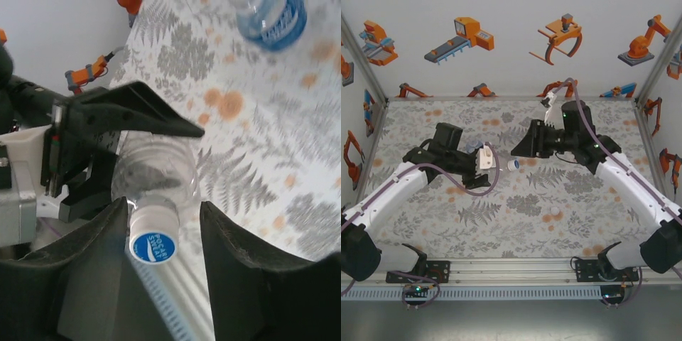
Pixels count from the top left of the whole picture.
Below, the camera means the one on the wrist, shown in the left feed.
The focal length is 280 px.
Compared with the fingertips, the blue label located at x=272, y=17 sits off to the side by 0.105m right.
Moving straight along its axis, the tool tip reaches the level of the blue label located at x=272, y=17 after 0.211m.
